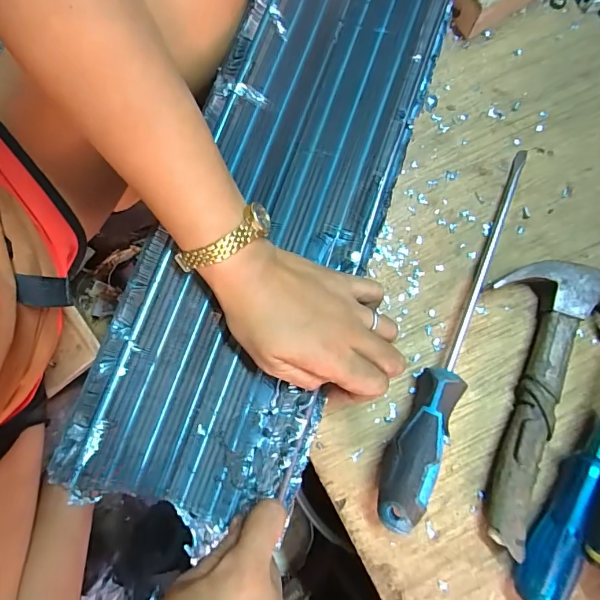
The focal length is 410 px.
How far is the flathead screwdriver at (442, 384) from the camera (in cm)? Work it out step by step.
Edge pixels: (517, 154), (391, 532)
Real span across the line of sight: about 29.1 cm
Span in pixels = sqrt((517 - 391)^2 + (532 - 154)^2) = 398 px
Distance = focal length * real span / span in pixels = 410 * 29.1 / 398 = 30.0 cm
